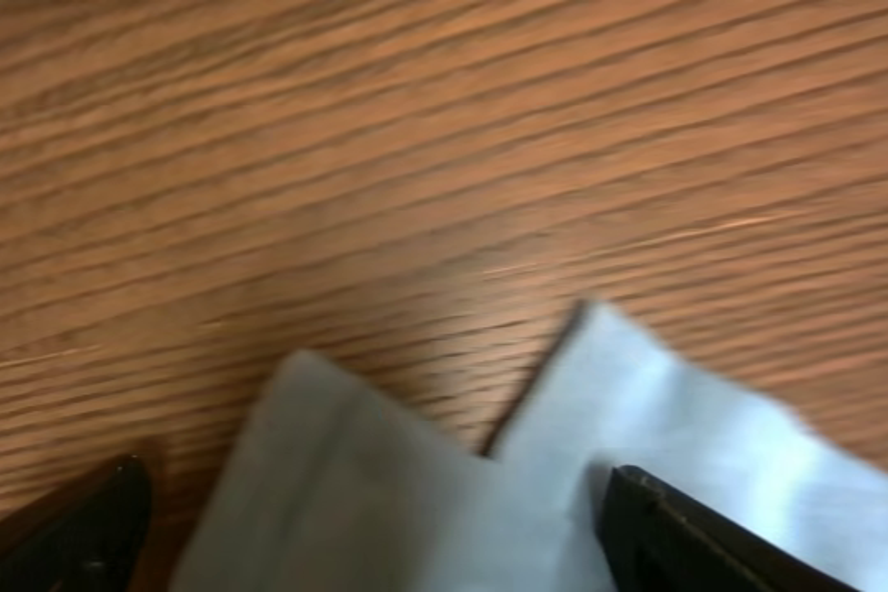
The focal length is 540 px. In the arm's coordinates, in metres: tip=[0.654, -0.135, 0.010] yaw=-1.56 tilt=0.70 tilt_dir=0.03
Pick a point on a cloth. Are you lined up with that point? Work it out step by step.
Cloth: pixel (362, 507)
Where the gripper would land if lowered vertically: (375, 481)
Error right in the picture ≈ -0.002 m
Error up in the picture ≈ -0.005 m
Picture right, in the arm's axes = (cos(yaw), sin(yaw)) = (cos(-1.56), sin(-1.56)) = (0.011, -1.000)
Picture up, in the arm's axes = (-sin(yaw), cos(yaw)) = (1.000, 0.011)
Move = error right × picture right + error up × picture up = -0.002 × (0.011, -1.000) + (-0.005) × (1.000, 0.011) = (-0.005, 0.002) m
New position = tip + move = (0.654, -0.135) + (-0.005, 0.002) = (0.649, -0.133) m
Length of the move = √((-0.005)² + 0.002²) = 0.005 m
Lined up (within 0.02 m)? 0.005 < 0.02, so yes
